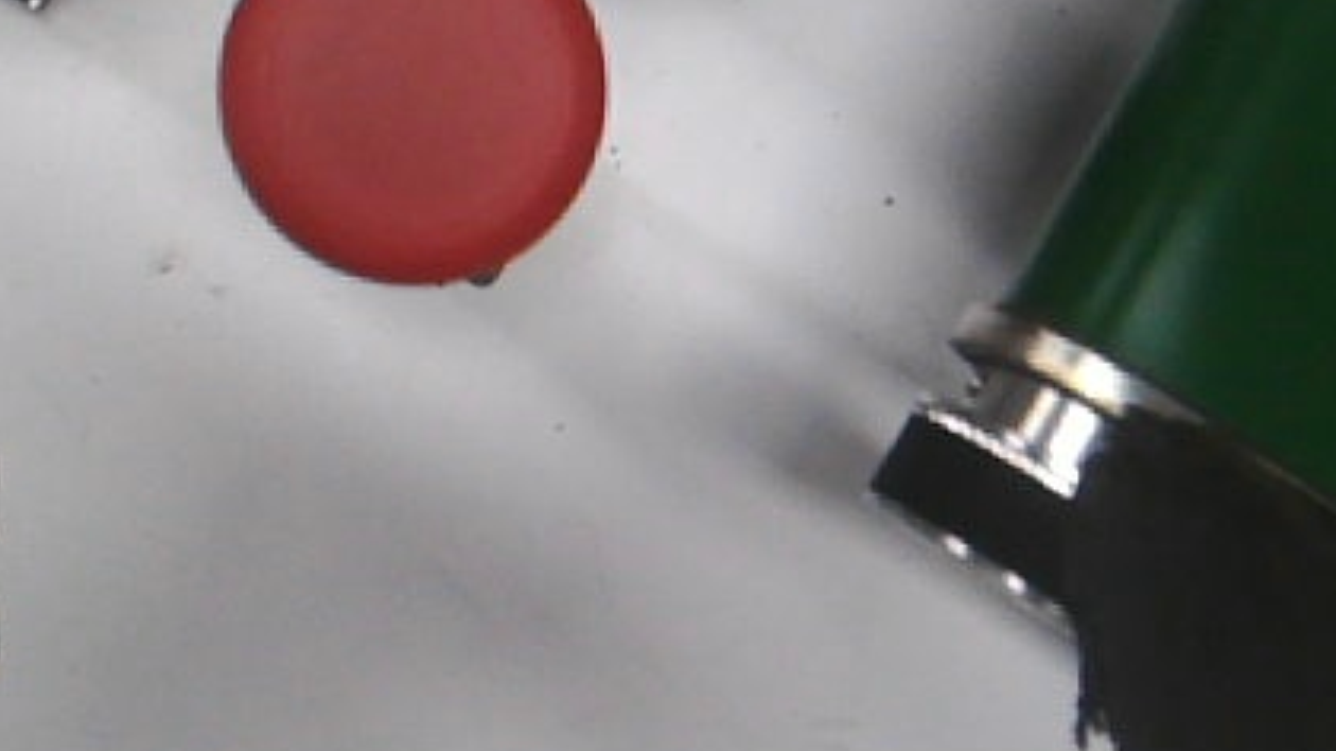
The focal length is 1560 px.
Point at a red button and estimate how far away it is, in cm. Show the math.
Position in the image: (411, 77)
Edge pixels: (221, 89), (602, 89)
Apparent size = 602 - 221 = 381 px
Real size ≈ 3.7 cm
Depth = focal length * real size / apparent size = 1560 * 3.7 / 381 = 15.1 cm
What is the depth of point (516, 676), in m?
0.223
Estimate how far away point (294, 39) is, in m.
0.149
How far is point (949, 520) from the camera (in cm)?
16.1
